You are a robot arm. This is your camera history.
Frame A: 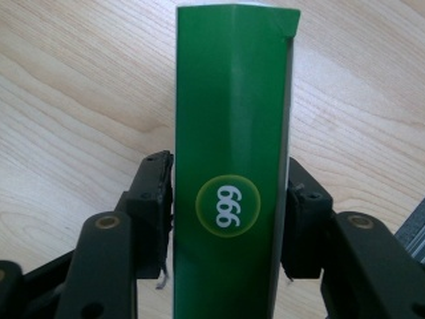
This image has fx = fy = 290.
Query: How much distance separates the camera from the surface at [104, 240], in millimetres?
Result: 63
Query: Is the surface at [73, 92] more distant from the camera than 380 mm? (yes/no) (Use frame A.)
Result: No
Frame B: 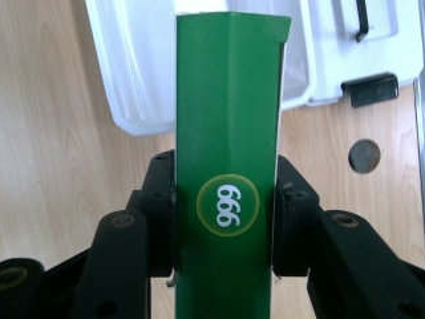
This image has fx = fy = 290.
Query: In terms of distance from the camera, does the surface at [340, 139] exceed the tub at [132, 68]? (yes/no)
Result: Yes
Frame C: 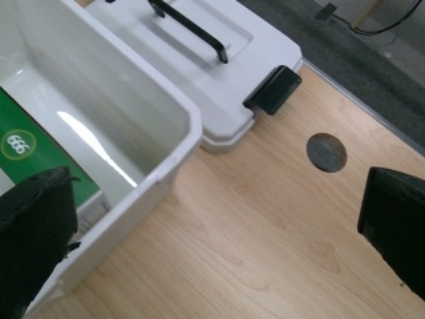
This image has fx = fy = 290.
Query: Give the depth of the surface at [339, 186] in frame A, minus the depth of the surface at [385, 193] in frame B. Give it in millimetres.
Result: -205
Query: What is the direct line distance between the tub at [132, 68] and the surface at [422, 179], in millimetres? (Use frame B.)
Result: 435
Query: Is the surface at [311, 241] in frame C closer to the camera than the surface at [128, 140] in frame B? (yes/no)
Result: Yes
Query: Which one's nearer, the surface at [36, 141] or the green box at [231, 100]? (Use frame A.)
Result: green box at [231, 100]
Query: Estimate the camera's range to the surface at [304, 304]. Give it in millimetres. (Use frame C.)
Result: 276
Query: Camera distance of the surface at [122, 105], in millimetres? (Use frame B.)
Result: 235
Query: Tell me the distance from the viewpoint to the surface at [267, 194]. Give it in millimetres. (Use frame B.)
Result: 83
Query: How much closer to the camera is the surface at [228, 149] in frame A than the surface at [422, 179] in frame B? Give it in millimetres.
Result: 360
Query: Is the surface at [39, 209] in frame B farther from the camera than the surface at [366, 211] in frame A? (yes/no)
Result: Yes
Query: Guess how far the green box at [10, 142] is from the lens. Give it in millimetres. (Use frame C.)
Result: 137
